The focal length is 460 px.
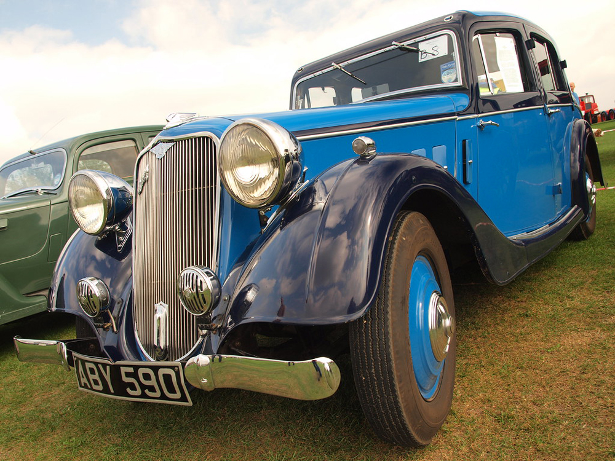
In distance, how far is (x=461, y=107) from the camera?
2551 millimetres

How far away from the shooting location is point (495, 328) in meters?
2.41

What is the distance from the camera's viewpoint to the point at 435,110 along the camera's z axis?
243cm

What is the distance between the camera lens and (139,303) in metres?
1.85

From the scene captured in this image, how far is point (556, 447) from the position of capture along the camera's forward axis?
1.47 metres

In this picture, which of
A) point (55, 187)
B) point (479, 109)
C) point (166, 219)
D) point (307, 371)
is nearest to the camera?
point (307, 371)

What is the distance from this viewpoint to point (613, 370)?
1.85 metres

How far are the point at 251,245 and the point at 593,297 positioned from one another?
2040 mm

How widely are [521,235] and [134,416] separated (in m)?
2.27

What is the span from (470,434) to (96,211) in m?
1.78

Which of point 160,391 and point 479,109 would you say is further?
point 479,109

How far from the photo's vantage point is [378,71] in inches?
115

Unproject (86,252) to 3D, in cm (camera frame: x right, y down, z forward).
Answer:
(-103, 10, 216)

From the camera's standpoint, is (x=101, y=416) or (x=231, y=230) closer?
(x=231, y=230)

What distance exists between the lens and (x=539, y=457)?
1.44m

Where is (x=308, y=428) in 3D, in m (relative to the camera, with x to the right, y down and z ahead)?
(0.00, 0.76, 1.78)

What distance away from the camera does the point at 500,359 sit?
207 centimetres

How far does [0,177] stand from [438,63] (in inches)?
163

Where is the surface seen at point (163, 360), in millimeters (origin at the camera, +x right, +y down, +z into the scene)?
(-532, 480, 1704)

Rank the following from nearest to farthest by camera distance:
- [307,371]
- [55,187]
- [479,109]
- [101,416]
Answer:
[307,371] < [101,416] < [479,109] < [55,187]

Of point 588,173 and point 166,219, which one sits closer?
point 166,219

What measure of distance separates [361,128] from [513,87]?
1377 millimetres

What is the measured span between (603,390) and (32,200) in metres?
3.92
